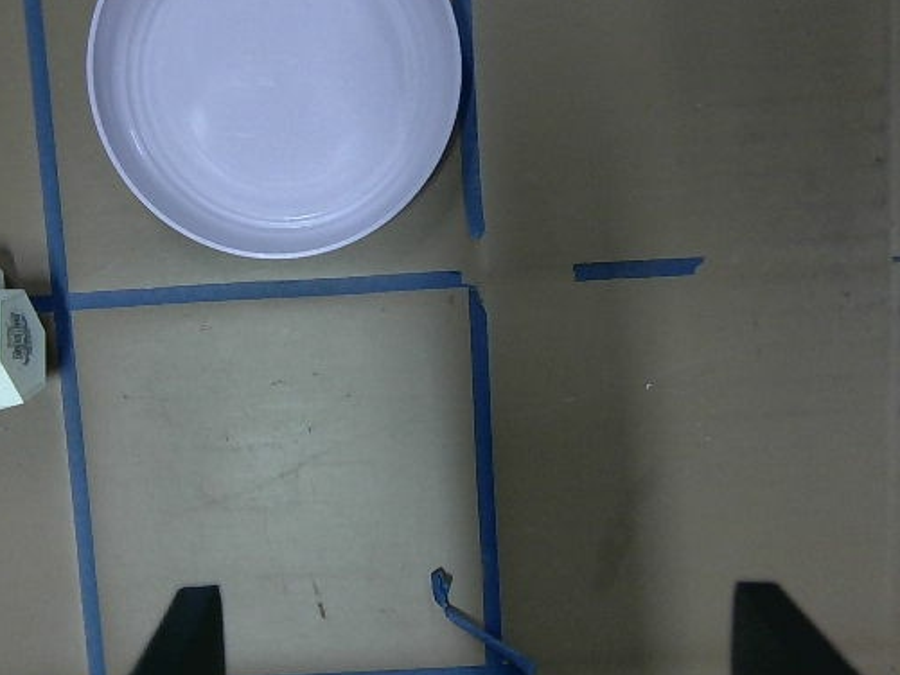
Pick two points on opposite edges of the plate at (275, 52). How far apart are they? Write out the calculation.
True size ≈ 19.9 cm
Opposite edges: (88, 44), (459, 90)
Size in pixels = sqrt((459 - 88)^2 + (90 - 44)^2) = 374 px
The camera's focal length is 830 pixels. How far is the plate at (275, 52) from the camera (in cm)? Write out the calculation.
Depth = focal length * true size / size in pixels = 830 * 19.9 / 374 = 44.2 cm
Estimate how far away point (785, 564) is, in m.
0.484
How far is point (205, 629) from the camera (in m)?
0.132
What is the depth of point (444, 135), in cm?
44.7
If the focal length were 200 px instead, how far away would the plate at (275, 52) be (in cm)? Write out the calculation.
Depth = focal length * true size / size in pixels = 200 * 19.9 / 374 = 10.6 cm
